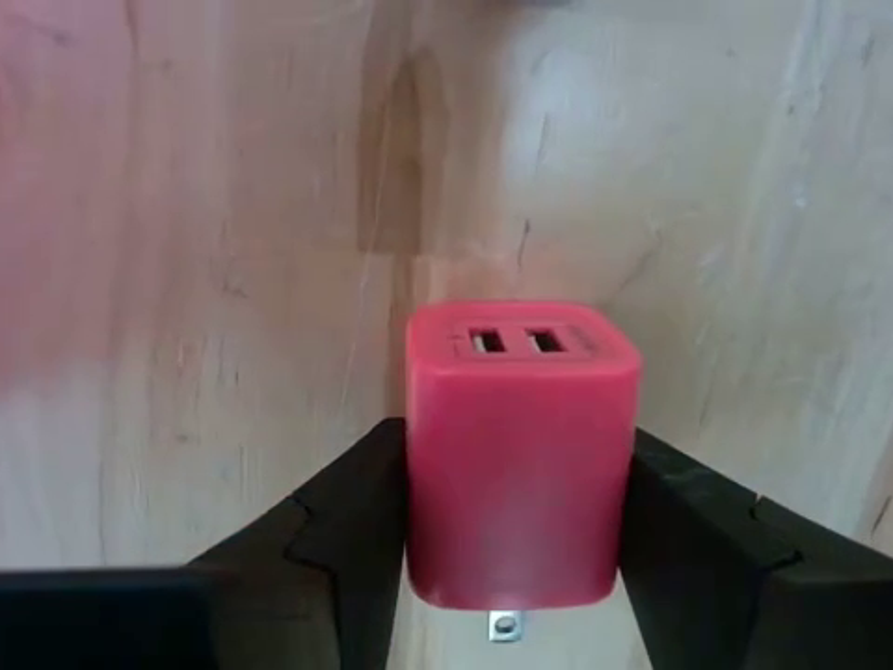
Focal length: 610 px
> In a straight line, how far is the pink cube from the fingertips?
2.5 cm.
